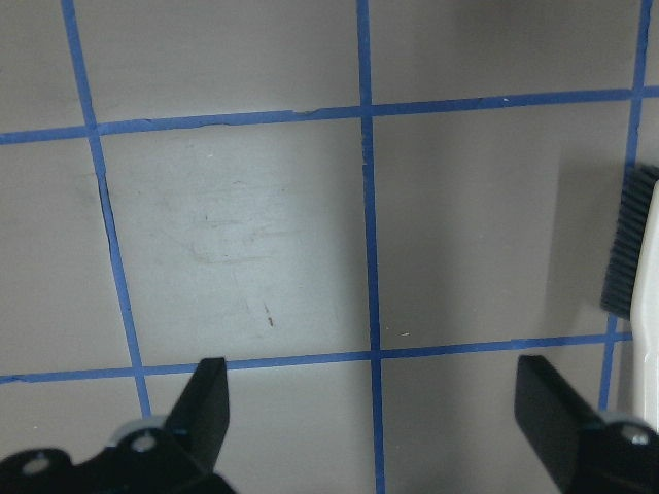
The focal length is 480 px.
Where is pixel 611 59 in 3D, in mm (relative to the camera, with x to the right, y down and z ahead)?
(236, -161, 414)

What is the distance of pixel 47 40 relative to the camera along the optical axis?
1.301 feet

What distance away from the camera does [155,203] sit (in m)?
0.44

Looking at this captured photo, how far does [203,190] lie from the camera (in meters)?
0.43

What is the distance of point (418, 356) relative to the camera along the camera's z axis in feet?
1.60

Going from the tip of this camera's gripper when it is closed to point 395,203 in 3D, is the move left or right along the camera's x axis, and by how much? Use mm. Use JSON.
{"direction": "right", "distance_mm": 42}

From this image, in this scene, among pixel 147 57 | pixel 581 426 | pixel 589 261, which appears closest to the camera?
pixel 581 426

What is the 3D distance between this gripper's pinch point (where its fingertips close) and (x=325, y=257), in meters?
0.30

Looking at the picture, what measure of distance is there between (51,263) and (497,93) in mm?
434

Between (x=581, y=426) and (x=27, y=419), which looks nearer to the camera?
(x=581, y=426)

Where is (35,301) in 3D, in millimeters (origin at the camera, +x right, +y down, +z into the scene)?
(-288, 53, 458)

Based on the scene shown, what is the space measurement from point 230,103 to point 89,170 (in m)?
0.14

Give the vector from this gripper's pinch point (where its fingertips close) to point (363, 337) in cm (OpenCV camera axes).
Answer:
(1.5, 5.2, 32.0)

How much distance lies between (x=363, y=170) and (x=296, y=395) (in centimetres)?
24.0

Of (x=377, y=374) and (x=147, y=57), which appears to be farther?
(x=377, y=374)

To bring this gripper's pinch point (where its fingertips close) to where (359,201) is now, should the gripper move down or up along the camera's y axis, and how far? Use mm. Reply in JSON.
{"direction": "up", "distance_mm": 80}

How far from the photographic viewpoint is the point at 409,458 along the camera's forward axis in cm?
52.1

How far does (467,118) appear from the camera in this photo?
42.5 cm

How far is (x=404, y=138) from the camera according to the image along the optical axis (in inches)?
16.83

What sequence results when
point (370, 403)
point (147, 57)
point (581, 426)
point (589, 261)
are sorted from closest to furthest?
point (581, 426) < point (147, 57) < point (589, 261) < point (370, 403)

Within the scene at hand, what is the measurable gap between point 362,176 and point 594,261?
9.47 inches

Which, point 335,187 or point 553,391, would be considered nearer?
point 553,391

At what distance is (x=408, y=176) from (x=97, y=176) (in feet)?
0.91

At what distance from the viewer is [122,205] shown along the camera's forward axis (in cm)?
43.6

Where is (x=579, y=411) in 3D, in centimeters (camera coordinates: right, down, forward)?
(5.5, 3.8, 10.9)

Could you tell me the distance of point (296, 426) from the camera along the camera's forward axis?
505 mm

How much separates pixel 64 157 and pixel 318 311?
267 mm
